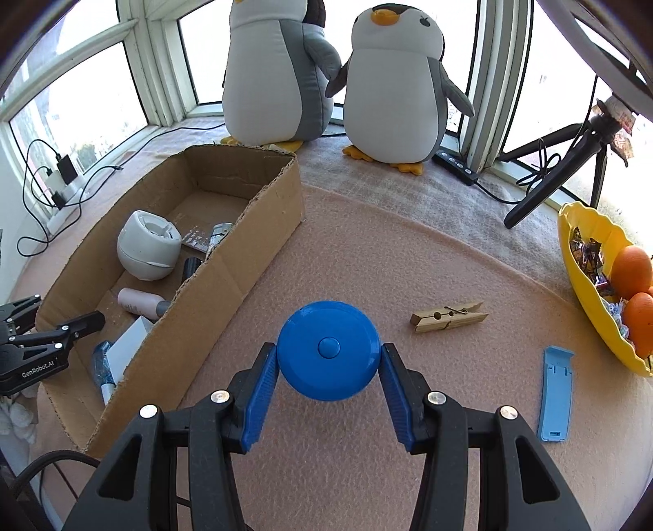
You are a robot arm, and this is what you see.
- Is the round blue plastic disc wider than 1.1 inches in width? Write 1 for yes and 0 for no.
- 1
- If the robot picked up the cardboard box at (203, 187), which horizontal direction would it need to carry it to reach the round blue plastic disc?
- right
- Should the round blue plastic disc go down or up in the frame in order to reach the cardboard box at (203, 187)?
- up
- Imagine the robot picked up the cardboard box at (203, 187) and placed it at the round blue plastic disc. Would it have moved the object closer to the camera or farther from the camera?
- closer
